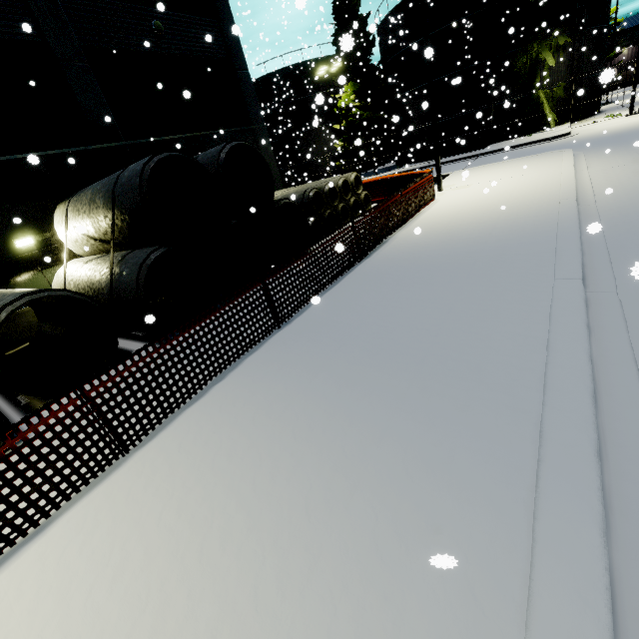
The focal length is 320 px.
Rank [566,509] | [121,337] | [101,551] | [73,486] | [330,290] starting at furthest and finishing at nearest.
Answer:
[121,337]
[330,290]
[73,486]
[101,551]
[566,509]

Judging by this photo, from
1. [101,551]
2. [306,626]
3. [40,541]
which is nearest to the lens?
[306,626]

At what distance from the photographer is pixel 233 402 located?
14.0 ft

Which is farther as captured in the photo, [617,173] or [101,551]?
[617,173]

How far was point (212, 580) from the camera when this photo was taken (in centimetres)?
237

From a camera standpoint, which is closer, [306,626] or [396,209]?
[306,626]

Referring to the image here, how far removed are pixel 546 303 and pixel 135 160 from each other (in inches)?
562

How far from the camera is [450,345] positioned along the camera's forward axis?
162 inches

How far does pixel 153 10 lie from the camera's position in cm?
1260

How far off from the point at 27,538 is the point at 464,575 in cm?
402

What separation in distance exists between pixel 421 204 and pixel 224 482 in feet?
36.6

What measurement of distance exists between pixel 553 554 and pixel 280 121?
139 ft

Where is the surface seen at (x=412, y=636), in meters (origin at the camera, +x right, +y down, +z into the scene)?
(0.53, 1.81, 1.82)

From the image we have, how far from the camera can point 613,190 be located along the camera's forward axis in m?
8.82

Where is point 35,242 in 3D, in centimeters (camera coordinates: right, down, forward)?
(-899, -245, 1012)

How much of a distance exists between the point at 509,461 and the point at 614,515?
67 cm

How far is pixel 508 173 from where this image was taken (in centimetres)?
1357

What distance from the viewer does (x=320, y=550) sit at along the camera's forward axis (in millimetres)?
2354

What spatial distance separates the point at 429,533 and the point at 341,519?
66 cm

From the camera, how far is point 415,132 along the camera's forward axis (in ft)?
99.3

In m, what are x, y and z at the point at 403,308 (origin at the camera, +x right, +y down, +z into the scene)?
(1.42, -0.19, 5.36)

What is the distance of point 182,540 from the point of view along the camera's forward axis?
2.72m

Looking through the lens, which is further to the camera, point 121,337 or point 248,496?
point 121,337
